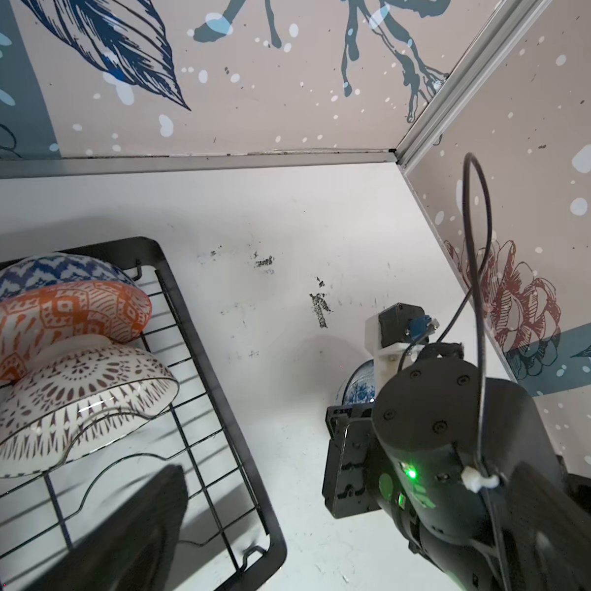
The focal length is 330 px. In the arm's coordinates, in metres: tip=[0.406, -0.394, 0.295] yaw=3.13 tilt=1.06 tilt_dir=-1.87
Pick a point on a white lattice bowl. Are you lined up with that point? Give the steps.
White lattice bowl: pixel (95, 386)
Spot straight below the gripper: (205, 492)
Offset right in the picture ≈ -0.090 m
Offset up in the picture ≈ 0.053 m
Picture right, in the arm's axes = (cos(yaw), sin(yaw)) = (cos(3.13), sin(3.13)) = (-1.000, 0.012)
Picture up, in the arm's axes = (-sin(yaw), cos(yaw)) = (-0.012, -1.000)
Move = offset right × picture right + offset up × picture up = -0.090 × (-1.000, 0.012) + 0.053 × (-0.012, -1.000) = (0.089, -0.054) m
Goal = tip + move = (0.406, -0.394) + (0.089, -0.054) = (0.495, -0.448) m
Length of the move = √(0.089² + (-0.054)²) = 0.104 m
Lined up (within 0.02 m)? 0.104 ≥ 0.02, so no
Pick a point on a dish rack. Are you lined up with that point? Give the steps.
Dish rack: pixel (29, 515)
Spot straight below the gripper: (205, 492)
Offset right in the picture ≈ -0.122 m
Offset up in the picture ≈ -0.013 m
Picture right, in the arm's axes = (cos(yaw), sin(yaw)) = (cos(3.13), sin(3.13)) = (-1.000, 0.012)
Picture up, in the arm's axes = (-sin(yaw), cos(yaw)) = (-0.012, -1.000)
Move = offset right × picture right + offset up × picture up = -0.122 × (-1.000, 0.012) + (-0.013) × (-0.012, -1.000) = (0.122, 0.012) m
Goal = tip + move = (0.406, -0.394) + (0.122, 0.012) = (0.528, -0.382) m
Length of the move = √(0.122² + 0.012²) = 0.123 m
Lined up (within 0.02 m)? 0.123 ≥ 0.02, so no
